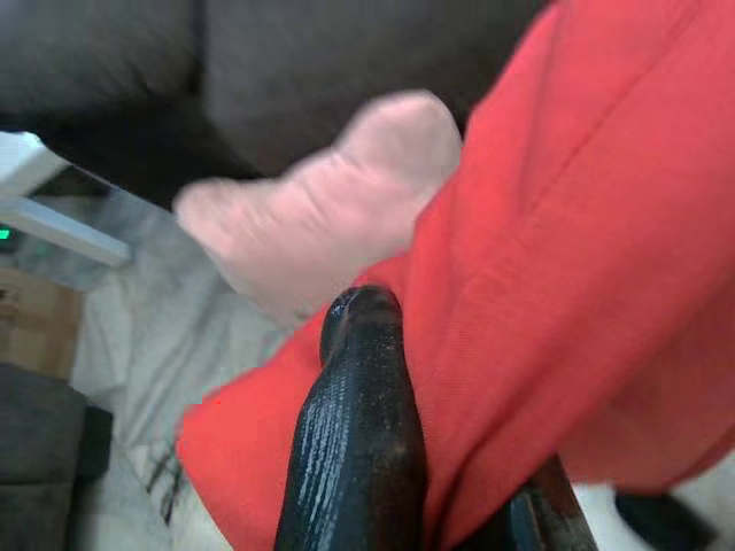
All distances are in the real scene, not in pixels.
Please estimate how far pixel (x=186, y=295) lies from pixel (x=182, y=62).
24.0 inches

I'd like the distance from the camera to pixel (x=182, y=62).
19.6 inches

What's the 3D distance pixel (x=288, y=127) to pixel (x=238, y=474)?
20.1 inches

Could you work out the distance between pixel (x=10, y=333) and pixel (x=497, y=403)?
48.0 inches

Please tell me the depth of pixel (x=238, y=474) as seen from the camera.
3.5 inches

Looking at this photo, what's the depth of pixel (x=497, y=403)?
2.2 inches

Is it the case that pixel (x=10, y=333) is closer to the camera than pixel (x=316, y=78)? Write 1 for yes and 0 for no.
0

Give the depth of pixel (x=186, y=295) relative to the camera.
39.6 inches

